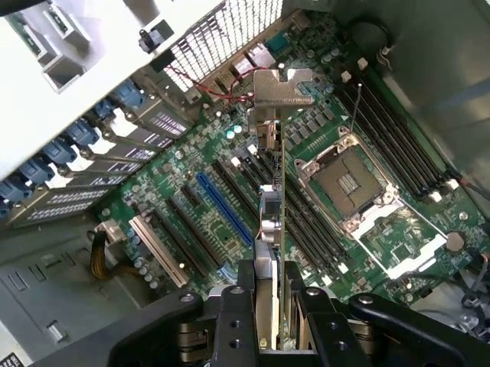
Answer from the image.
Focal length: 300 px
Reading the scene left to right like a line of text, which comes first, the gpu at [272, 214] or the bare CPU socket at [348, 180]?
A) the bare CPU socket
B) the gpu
B
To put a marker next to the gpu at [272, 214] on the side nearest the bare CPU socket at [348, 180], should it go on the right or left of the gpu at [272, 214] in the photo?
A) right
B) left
A
